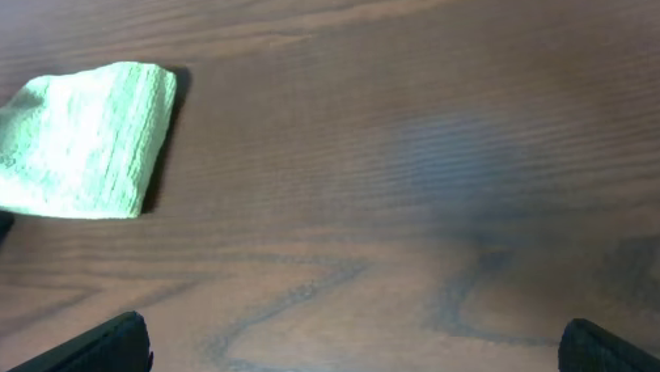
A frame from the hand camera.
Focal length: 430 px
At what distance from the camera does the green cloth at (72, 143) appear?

around 12.2 inches

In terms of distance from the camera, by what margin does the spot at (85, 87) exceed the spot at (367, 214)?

around 2.7 inches

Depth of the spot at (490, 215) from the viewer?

around 9.4 inches

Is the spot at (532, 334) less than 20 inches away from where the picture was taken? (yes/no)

yes

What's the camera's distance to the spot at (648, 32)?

around 9.8 inches

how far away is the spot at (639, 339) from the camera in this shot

around 7.6 inches

